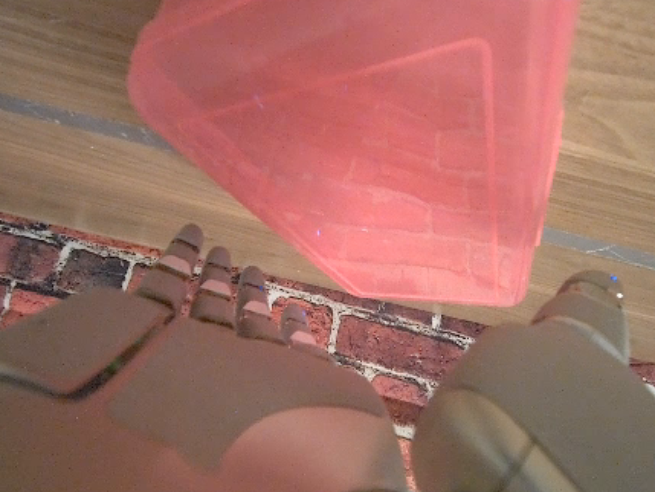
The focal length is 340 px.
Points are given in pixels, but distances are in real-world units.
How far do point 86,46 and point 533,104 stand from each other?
192 millimetres

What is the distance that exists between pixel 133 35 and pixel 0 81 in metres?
0.113

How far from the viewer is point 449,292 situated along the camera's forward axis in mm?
202

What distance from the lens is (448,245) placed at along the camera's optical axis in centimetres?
14.6

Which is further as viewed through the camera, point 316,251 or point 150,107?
point 316,251

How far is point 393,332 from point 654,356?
1.216 feet

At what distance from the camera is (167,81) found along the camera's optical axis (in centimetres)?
9.8

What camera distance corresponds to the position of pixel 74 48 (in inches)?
6.51

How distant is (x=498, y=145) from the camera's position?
0.300ft

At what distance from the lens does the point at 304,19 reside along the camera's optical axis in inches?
2.91

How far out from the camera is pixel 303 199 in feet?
0.432

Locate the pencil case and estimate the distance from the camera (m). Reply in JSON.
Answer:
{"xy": [388, 123], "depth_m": 0.090}

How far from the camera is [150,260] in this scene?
0.453 metres

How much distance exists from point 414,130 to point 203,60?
5.8 centimetres

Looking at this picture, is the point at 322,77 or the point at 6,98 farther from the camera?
the point at 6,98

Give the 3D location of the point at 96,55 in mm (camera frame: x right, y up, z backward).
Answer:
(-113, 86, -167)

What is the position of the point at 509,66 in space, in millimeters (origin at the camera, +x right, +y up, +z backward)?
(37, 33, -72)
